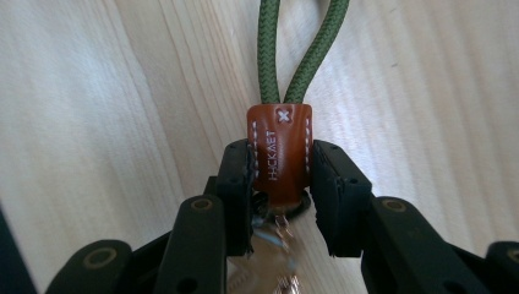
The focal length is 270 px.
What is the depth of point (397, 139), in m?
0.12
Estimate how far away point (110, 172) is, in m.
0.13
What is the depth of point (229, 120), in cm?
12.3
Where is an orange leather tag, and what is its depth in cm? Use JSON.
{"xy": [278, 121], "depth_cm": 8.8}
